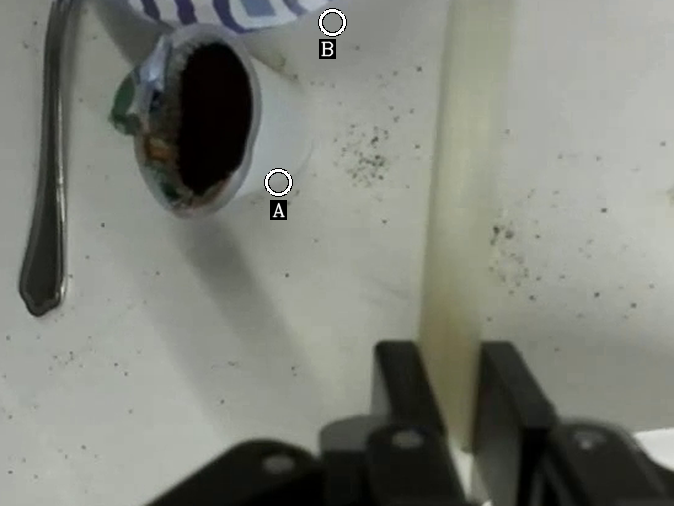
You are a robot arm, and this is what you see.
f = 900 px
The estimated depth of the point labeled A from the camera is 0.305 m.
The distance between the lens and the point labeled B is 0.293 m.
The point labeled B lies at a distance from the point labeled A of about 0.054 m.
